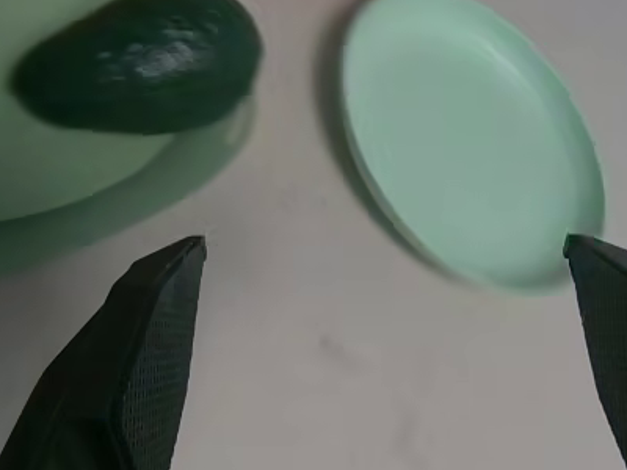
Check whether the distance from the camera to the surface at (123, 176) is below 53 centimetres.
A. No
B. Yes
B. Yes
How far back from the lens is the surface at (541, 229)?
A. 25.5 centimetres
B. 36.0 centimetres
B. 36.0 centimetres
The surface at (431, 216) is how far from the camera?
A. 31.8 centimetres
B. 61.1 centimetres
A. 31.8 centimetres
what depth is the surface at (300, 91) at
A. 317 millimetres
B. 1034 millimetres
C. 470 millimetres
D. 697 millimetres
A. 317 millimetres
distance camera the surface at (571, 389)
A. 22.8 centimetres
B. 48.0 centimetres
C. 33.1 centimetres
C. 33.1 centimetres
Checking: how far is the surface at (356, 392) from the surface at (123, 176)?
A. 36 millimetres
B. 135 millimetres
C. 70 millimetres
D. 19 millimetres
B. 135 millimetres
